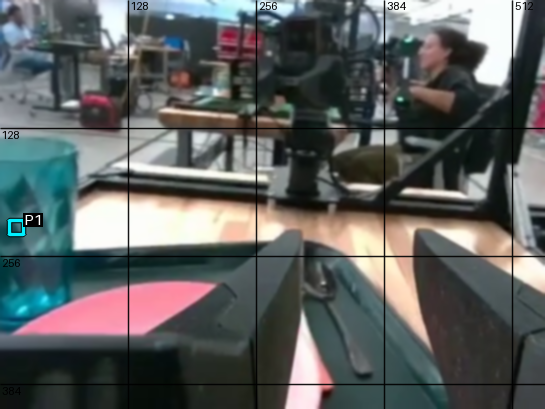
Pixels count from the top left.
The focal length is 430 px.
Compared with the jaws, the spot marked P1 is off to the left.
